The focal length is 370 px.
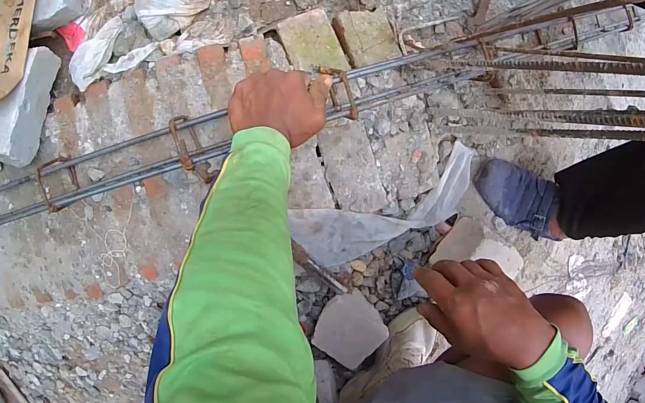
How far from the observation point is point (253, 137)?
359mm

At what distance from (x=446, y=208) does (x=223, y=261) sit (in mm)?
469

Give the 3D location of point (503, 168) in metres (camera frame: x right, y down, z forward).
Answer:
(0.320, -0.047, 0.592)

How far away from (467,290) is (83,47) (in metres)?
0.61

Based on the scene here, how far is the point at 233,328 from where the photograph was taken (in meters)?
0.20

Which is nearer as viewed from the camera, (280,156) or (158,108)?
(280,156)

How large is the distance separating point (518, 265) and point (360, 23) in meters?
0.56

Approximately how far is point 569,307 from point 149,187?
596mm

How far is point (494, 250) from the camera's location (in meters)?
0.59

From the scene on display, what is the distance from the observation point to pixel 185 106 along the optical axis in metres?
0.49

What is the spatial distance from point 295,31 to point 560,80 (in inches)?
20.48

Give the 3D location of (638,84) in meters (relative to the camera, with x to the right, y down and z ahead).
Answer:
(0.802, -0.241, 0.632)

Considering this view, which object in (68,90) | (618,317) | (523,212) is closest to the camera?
(68,90)

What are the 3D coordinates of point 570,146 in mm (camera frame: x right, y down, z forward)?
(498, -85, 609)

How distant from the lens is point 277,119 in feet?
1.28

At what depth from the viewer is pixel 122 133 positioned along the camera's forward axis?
0.48m

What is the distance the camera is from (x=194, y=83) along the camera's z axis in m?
0.49

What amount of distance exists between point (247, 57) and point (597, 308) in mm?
1112

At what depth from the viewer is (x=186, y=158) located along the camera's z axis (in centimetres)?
41.9

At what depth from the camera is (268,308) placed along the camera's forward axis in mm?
226

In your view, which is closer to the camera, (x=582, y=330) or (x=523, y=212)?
(x=582, y=330)

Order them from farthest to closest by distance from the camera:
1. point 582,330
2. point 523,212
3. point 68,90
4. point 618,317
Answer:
point 618,317, point 523,212, point 68,90, point 582,330

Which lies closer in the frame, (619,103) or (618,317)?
(619,103)
